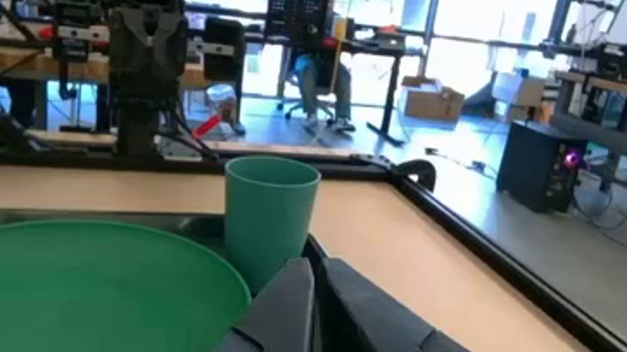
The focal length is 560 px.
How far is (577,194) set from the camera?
13.095 ft

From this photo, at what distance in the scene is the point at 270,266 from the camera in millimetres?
438

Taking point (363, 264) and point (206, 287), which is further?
point (363, 264)

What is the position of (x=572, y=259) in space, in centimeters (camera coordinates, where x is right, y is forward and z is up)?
(134.0, 299.3, -43.8)

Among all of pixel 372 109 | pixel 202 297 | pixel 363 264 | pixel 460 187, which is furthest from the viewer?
pixel 372 109

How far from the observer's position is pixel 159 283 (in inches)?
16.41

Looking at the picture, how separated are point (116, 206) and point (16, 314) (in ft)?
0.847

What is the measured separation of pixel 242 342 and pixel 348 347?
1.8cm

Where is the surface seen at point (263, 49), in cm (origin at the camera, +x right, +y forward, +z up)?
(-45.1, 497.4, 111.6)

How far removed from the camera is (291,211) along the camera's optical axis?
16.75 inches

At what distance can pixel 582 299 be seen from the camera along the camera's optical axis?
101.31 inches

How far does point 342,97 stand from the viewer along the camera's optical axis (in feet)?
16.146

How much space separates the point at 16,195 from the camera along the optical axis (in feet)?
1.947

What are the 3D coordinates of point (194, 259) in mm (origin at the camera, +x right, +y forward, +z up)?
(-92, 426, -65)

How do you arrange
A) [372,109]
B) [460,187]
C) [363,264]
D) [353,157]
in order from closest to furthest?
[363,264] → [353,157] → [460,187] → [372,109]

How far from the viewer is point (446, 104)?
18.490 ft

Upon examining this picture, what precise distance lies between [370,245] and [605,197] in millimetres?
3822

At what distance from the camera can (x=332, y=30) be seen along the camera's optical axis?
4.680m

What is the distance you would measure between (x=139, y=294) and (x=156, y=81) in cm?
36.5

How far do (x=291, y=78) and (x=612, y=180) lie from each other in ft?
8.621

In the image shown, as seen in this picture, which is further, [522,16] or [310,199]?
[522,16]

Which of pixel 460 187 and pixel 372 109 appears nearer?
pixel 460 187

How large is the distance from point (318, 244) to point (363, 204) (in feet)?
0.636
